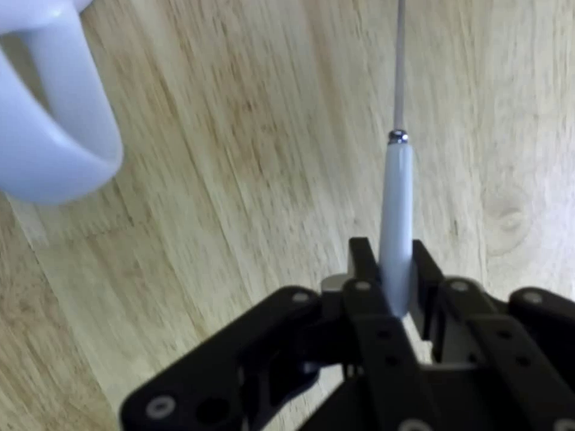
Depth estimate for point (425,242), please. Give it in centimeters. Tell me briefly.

Point (425,242) has a depth from the camera of 21.7 centimeters.

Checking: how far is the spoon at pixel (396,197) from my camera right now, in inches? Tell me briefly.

The spoon at pixel (396,197) sits 6.2 inches from the camera.

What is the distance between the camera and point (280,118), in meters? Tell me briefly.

Seen from the camera, point (280,118) lies at a depth of 0.186 meters.

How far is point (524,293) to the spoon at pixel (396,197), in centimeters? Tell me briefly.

The estimated distance from the spoon at pixel (396,197) to point (524,293) is 5.5 centimeters.

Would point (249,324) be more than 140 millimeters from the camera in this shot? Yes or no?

No.

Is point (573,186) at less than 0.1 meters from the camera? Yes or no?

No.

